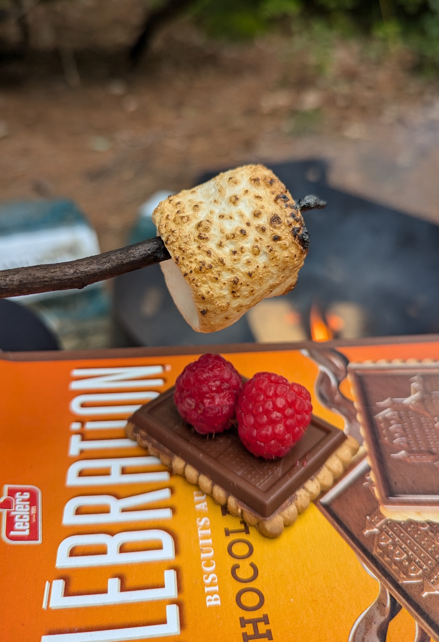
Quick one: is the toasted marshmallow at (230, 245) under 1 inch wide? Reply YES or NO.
NO.
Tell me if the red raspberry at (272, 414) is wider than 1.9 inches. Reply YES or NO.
NO.
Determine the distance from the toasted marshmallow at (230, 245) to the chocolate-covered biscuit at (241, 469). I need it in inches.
Around 2.4 inches.
